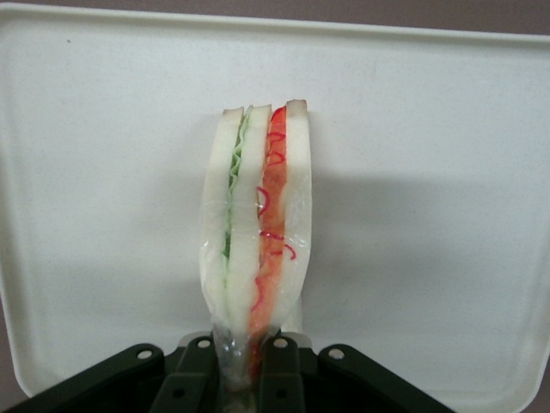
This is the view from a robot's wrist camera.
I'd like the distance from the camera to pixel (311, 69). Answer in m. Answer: 0.196 m.
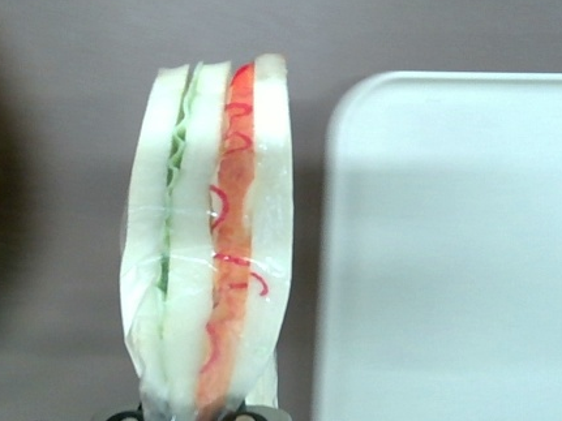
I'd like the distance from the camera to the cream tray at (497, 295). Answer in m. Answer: 0.301 m.
